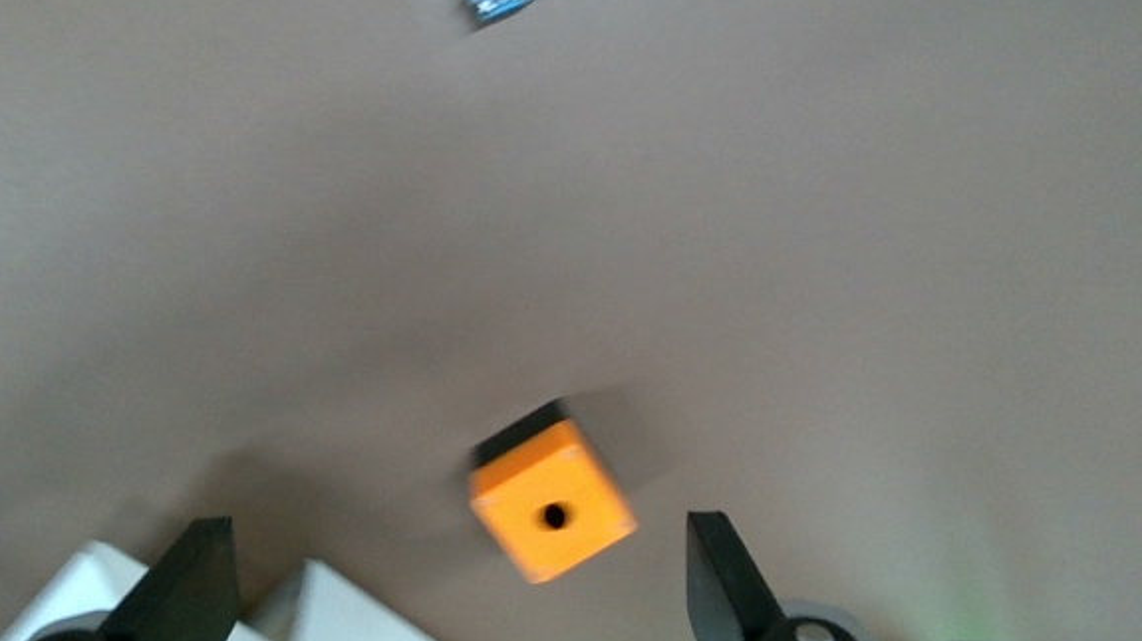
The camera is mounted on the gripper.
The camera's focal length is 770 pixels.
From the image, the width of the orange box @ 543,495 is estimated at 8.2 centimetres.
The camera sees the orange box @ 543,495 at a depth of 47.8 centimetres.
